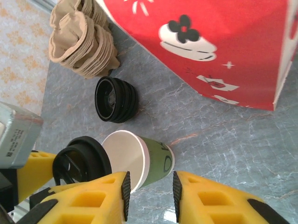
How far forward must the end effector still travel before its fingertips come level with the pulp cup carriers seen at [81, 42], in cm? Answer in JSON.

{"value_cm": 29.0}

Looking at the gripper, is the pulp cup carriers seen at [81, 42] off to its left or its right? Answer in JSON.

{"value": "left"}

